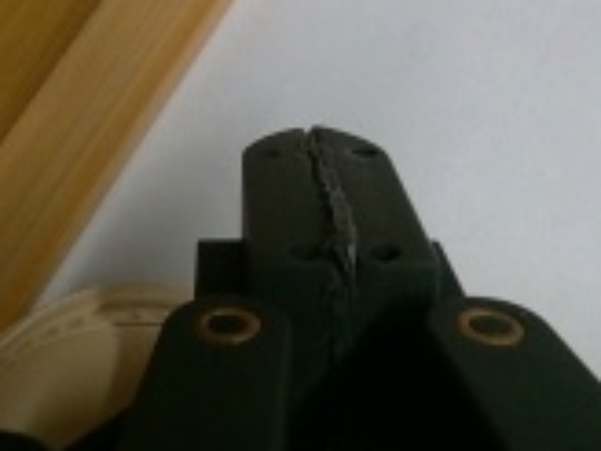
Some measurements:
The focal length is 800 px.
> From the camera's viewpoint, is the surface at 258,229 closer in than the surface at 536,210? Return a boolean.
True
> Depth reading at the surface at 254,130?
0.157 metres.
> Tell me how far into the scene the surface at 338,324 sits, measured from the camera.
0.082 metres.
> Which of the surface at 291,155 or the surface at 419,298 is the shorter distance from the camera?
The surface at 419,298.
